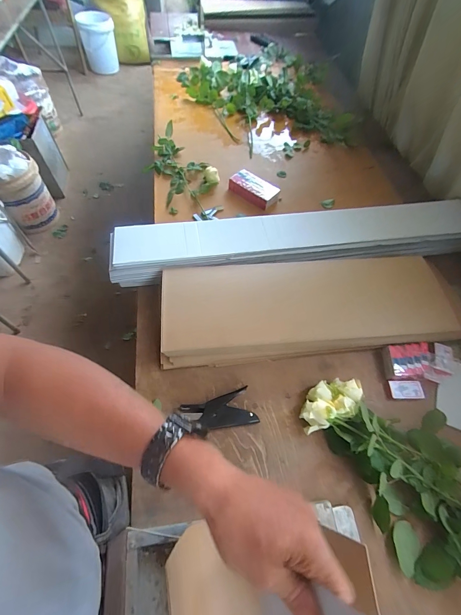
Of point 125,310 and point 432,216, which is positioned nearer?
point 432,216

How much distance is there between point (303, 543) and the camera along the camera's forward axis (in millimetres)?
211

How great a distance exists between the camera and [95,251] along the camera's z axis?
67.66 inches

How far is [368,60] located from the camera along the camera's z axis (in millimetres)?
1227

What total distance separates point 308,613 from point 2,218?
183.7 centimetres

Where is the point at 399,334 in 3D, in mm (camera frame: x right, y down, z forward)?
(366, 58, 629)

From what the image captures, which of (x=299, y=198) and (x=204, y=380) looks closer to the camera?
(x=204, y=380)

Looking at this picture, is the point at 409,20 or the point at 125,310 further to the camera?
the point at 125,310

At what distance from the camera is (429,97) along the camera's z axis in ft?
3.072

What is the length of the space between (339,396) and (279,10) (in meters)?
2.038

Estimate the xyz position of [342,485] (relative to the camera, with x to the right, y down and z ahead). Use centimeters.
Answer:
(20.8, 33.1, 53.9)

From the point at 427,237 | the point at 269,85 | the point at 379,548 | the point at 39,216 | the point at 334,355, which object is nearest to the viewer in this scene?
the point at 379,548

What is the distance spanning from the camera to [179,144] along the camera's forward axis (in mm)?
1058

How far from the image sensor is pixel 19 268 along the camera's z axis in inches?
59.93

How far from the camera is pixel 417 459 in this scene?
0.517 metres

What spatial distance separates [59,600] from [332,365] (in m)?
0.566

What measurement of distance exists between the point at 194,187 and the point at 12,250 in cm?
115.1

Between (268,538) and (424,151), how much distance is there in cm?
119.7

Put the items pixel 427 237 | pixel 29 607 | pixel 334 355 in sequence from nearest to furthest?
pixel 29 607, pixel 334 355, pixel 427 237

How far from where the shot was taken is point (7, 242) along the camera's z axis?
4.775 ft

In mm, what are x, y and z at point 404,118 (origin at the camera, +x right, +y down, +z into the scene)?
(634, -688, 1056)

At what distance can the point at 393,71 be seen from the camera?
1098 mm

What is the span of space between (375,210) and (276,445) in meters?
0.670
